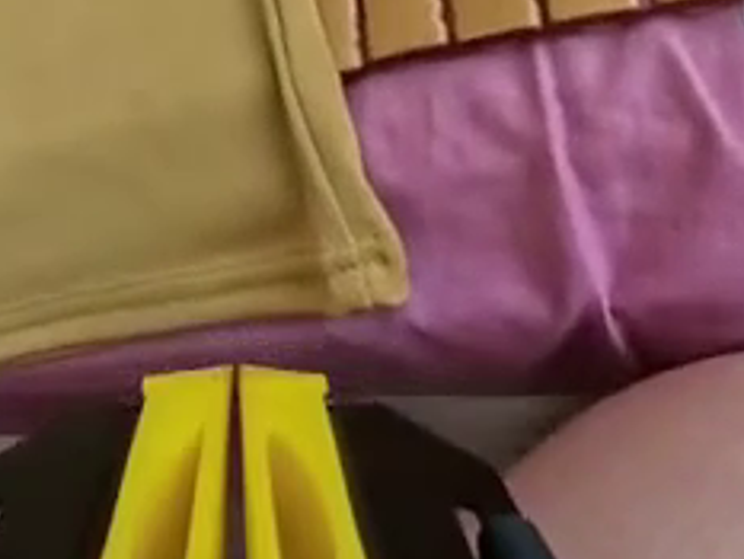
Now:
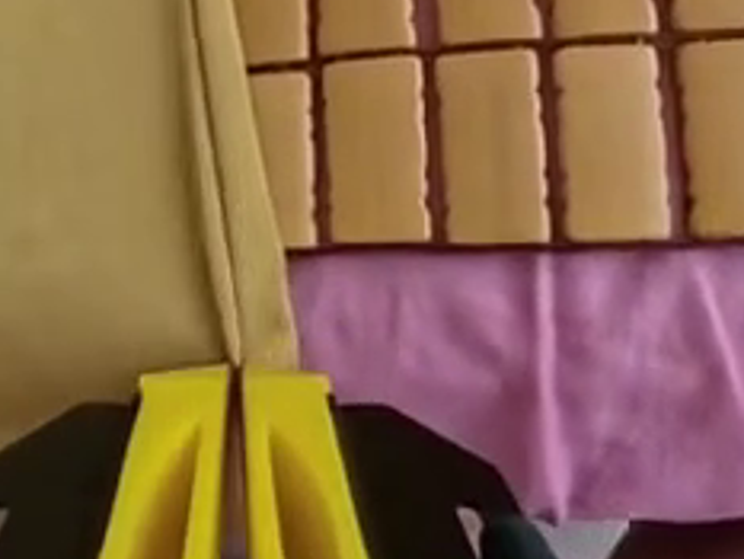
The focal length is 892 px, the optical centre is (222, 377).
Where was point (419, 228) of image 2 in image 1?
[438, 35]
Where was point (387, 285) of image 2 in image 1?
[420, 90]
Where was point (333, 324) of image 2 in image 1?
[382, 130]
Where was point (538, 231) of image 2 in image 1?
[530, 19]
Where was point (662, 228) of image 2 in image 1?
[632, 0]
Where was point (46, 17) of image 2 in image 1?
out of view
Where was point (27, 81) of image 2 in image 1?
out of view
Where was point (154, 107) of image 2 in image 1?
out of view
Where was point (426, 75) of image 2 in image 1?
out of view
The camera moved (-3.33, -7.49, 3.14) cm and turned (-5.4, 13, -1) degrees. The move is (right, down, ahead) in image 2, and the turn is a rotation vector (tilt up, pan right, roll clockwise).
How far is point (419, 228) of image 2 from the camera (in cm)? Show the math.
Match in image 1: (438, 35)
Lens distortion: too large to triangulate
Estimated depth ≈ 17.9 cm
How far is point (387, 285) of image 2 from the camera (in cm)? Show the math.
Match in image 1: (420, 90)
Lens distortion: too large to triangulate
Estimated depth ≈ 18.8 cm
